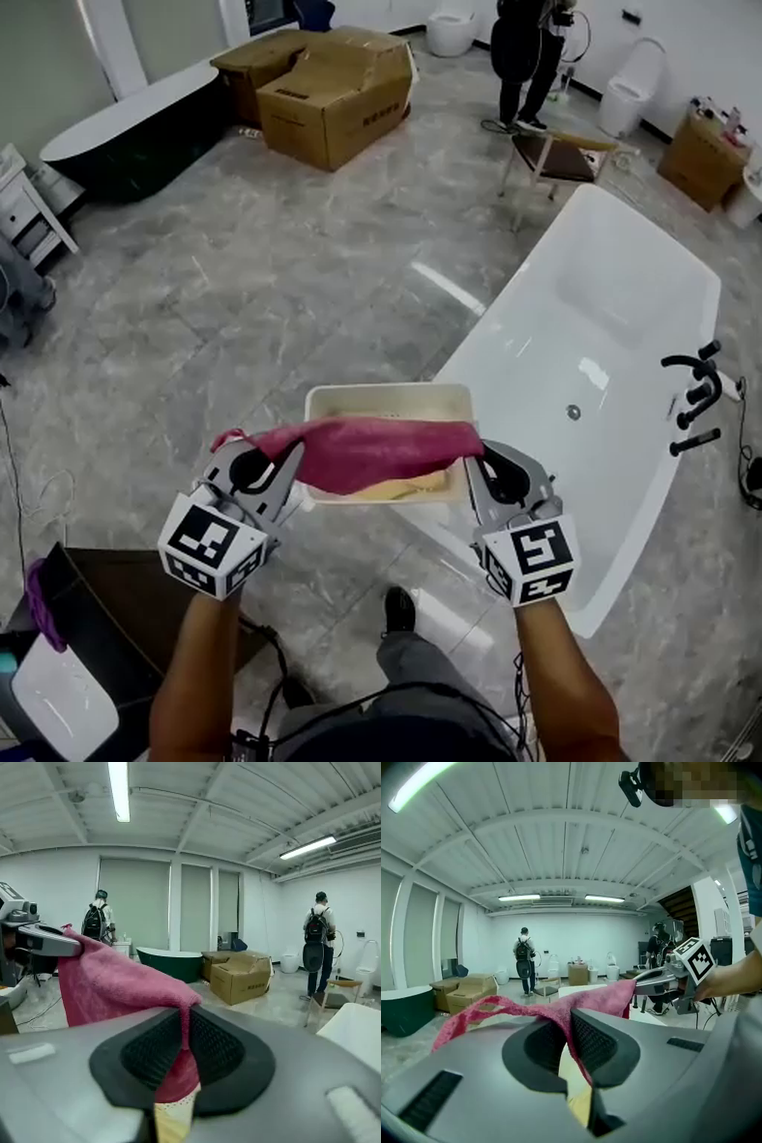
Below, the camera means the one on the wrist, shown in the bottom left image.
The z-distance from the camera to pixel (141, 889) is 9.9 feet.
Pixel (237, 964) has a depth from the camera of 8.3 feet.
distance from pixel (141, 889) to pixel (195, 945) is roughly 6.2 feet
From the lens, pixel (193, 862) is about 10.4 feet away.
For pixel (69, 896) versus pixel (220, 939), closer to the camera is pixel (69, 896).
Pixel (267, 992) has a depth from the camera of 8.3 feet.
